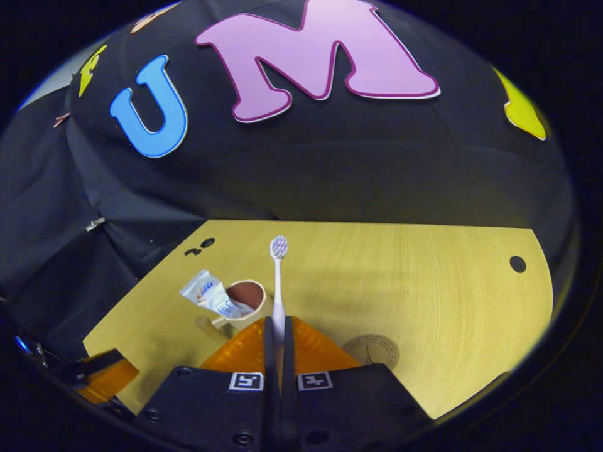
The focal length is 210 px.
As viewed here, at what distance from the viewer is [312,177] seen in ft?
1.394

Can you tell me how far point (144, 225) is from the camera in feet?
2.267

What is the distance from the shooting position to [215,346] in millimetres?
267

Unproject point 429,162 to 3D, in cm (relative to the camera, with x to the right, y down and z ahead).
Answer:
(24.8, -13.5, 30.7)

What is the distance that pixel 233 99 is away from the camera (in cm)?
30.5

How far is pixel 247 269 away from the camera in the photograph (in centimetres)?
44.7

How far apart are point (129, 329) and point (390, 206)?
0.711m

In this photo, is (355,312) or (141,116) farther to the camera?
(141,116)

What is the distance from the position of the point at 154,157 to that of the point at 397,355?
770 mm

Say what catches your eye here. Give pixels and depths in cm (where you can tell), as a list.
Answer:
- white toothbrush [277, 282]
- round cork coaster [373, 350]: 22.4 cm
- toothpaste [210, 295]: 22.5 cm
- cup [245, 297]: 27.9 cm

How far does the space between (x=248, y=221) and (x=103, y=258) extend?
2.638ft

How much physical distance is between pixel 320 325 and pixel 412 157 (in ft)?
1.205

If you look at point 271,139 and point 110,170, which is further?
point 110,170

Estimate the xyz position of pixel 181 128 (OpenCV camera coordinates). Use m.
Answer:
(-0.274, -0.273, 0.368)

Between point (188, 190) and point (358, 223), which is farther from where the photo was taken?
point (188, 190)

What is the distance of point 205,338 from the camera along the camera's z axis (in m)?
0.283

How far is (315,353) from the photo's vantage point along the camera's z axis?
88mm

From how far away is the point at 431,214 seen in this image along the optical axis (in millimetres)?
393
